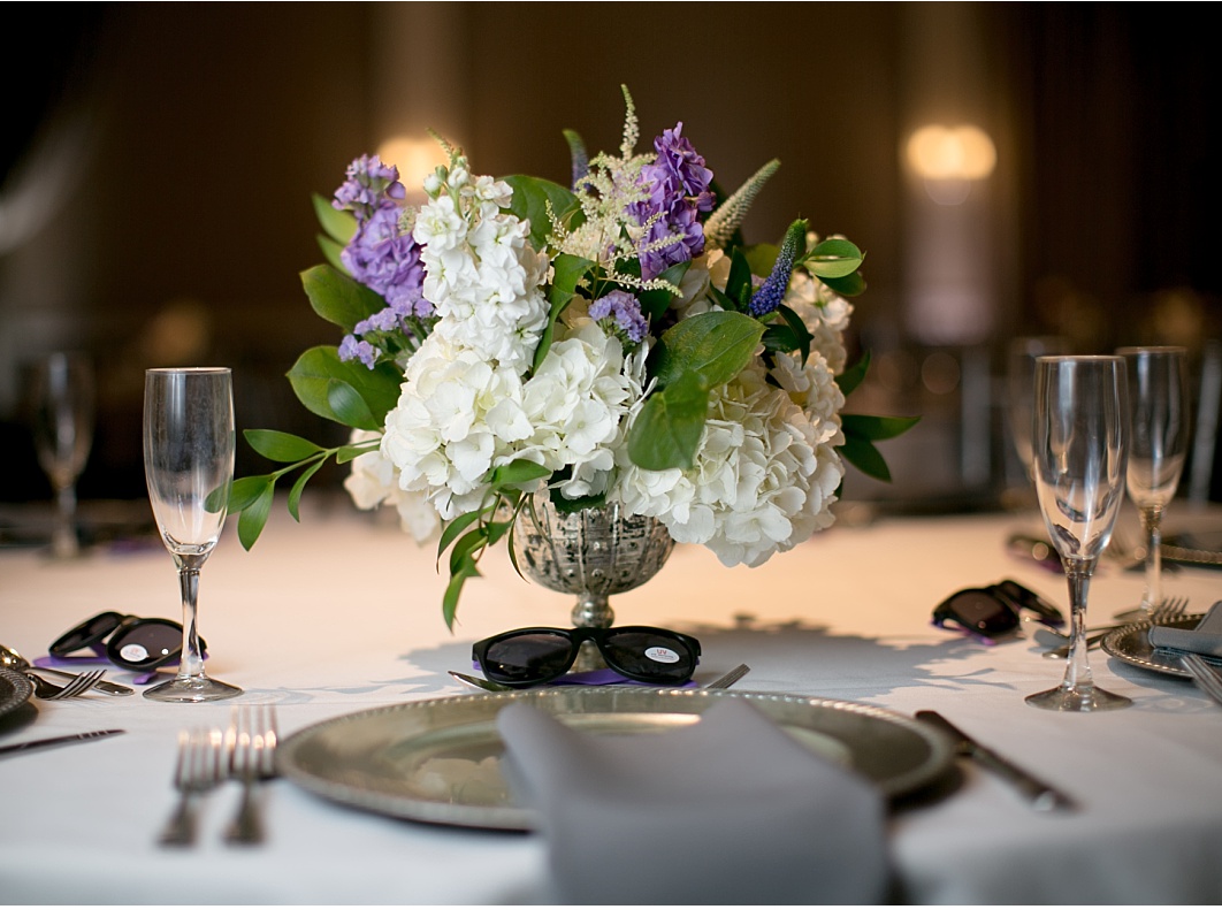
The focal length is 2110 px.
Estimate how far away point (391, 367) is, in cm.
140.3
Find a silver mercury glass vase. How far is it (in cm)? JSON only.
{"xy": [587, 557], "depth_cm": 141.5}
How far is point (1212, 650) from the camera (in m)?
1.30
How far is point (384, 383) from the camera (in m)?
1.39
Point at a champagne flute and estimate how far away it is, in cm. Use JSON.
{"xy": [1079, 495], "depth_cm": 125.5}
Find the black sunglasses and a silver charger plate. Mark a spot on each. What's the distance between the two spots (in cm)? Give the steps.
Black sunglasses: pixel (564, 647), depth ≈ 134.9 cm
Silver charger plate: pixel (470, 748), depth ≈ 113.7 cm
Gap in the image plane ≈ 6.1 cm
Depth gap = 134.9 - 113.7 = 21.2 cm
Straight-line distance = √(gap in the image plane² + depth gap²) = √(6.1² + 21.2²) = 22.1 cm
